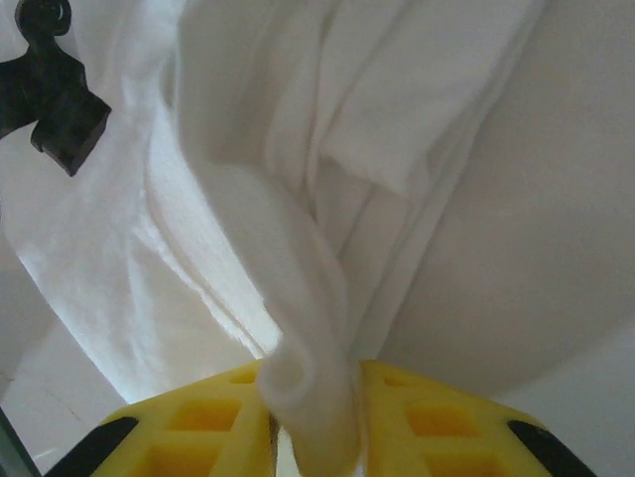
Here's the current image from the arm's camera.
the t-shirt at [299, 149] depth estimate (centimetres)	11.9
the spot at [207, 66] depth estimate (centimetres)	12.1
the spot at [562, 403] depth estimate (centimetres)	9.6
